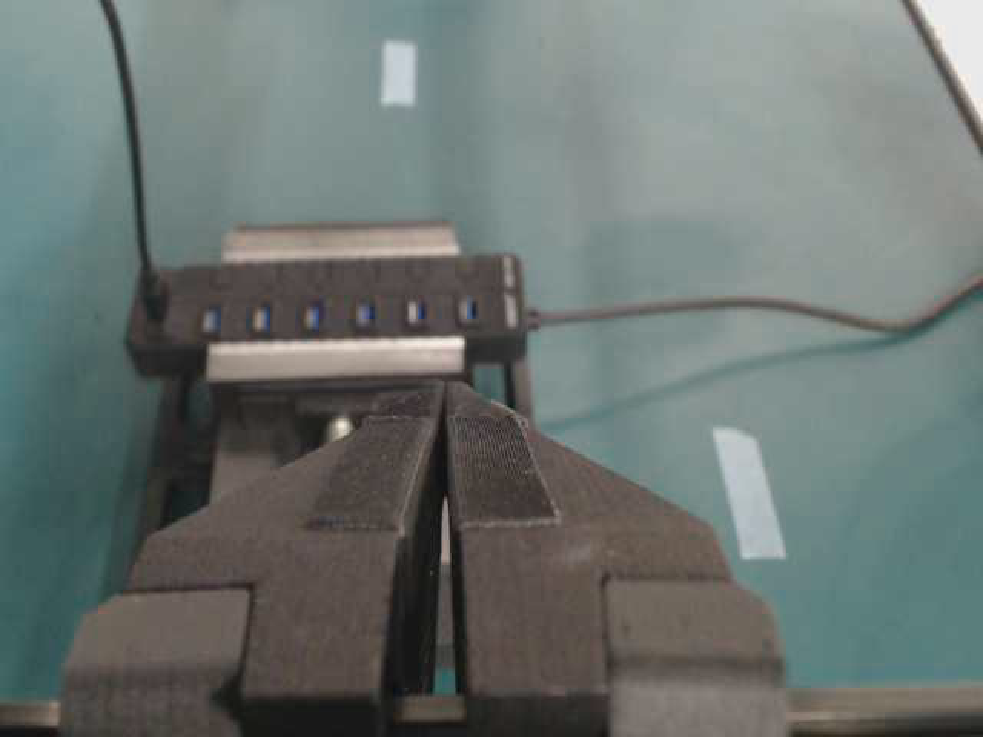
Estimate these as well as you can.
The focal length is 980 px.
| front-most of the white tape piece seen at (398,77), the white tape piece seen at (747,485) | the white tape piece seen at (747,485) |
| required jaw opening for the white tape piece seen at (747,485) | 19 millimetres |
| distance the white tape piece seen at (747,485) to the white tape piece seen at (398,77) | 317 millimetres |
